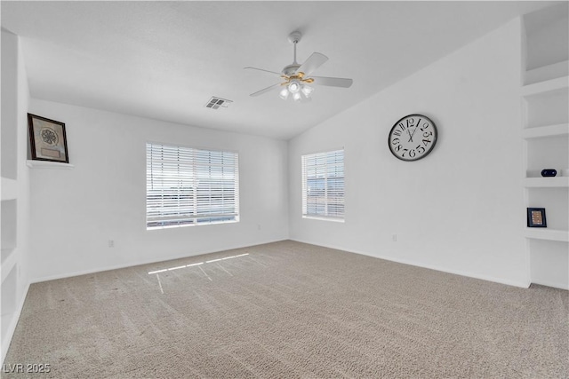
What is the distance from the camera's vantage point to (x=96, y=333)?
2406 millimetres

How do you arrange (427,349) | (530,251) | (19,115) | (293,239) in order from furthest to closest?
(293,239) → (530,251) → (19,115) → (427,349)

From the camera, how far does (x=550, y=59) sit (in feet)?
11.7

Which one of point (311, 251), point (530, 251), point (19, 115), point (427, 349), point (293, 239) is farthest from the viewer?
point (293, 239)

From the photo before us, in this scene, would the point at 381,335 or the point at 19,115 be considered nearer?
the point at 381,335

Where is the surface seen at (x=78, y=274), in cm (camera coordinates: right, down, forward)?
(-300, 124, 405)

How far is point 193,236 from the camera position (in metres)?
5.24

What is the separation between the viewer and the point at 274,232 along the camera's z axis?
21.2 feet

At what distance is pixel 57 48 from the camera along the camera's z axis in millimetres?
2816

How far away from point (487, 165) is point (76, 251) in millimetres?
5861

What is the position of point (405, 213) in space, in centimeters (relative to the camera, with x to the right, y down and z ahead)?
(197, 39, 452)

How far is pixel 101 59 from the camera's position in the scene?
10.0 ft

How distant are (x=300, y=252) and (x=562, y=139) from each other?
4053 millimetres

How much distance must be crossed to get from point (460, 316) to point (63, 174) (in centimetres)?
520

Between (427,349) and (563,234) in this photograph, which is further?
(563,234)

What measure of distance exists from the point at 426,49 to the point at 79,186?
5271mm

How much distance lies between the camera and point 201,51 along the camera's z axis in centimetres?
309

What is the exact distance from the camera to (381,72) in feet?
13.6

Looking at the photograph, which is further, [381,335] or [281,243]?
[281,243]

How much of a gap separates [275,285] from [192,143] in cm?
317

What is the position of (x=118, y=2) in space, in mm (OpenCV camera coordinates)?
(-1388, -1571, 2328)

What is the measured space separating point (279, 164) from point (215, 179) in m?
1.63

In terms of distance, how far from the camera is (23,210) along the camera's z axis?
312cm
